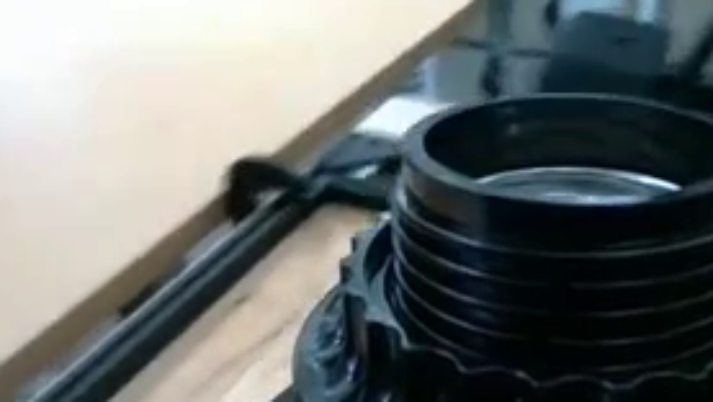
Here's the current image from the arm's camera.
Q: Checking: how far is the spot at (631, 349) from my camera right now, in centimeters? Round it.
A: 7
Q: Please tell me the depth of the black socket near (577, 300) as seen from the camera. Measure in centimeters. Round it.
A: 7
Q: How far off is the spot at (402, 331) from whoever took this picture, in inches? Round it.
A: 3
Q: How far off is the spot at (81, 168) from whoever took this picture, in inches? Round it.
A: 28
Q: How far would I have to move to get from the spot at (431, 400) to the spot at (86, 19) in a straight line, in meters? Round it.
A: 1.04
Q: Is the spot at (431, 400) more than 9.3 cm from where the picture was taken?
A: No
